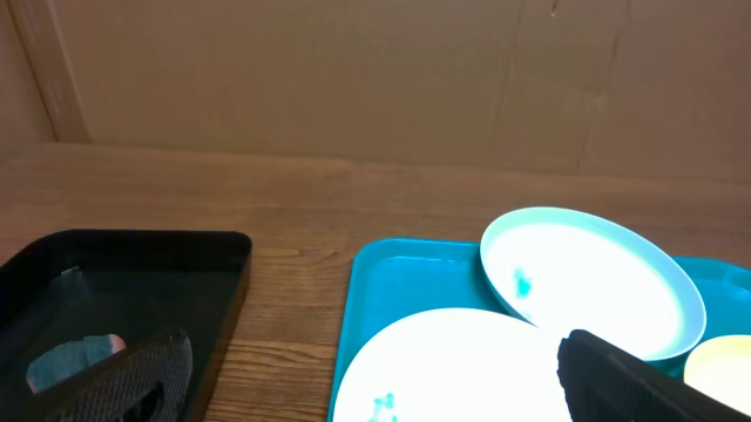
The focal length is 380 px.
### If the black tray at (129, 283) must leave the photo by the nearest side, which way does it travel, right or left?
left

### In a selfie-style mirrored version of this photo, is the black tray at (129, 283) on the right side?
yes

